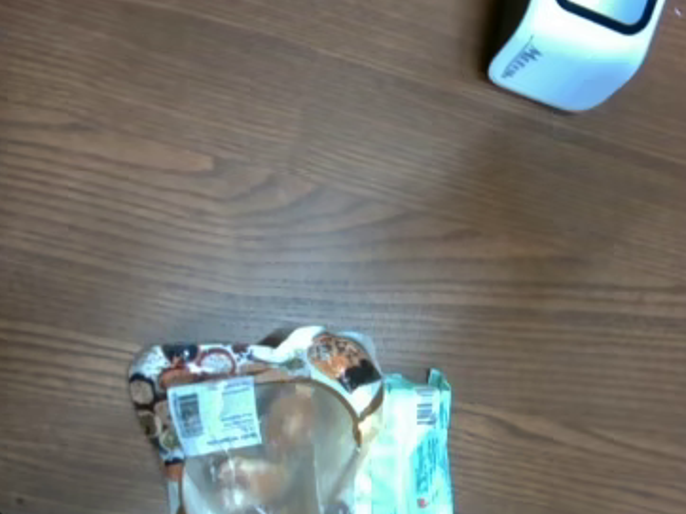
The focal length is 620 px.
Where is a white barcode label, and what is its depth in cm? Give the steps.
Position in the image: (211, 406)
Opposite edges: (173, 423), (254, 411)
Size in pixels = √((254 - 173)² + (423 - 411)²) = 82 px
Physical size ≈ 4.6 cm
Distance = focal length · physical size / size in pixels = 620 · 4.6 / 82 = 34.8 cm
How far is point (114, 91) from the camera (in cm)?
37.0
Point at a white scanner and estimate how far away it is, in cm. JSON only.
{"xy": [573, 52], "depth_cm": 38.7}
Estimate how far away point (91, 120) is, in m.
0.366
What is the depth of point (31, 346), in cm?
34.8
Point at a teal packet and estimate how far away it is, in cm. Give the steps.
Position in the image: (406, 492)
Opposite edges: (363, 476), (450, 472)
Size in pixels = √((450 - 363)² + (476 - 472)²) = 87 px
Physical size ≈ 5.6 cm
Distance = focal length · physical size / size in pixels = 620 · 5.6 / 87 = 39.9 cm
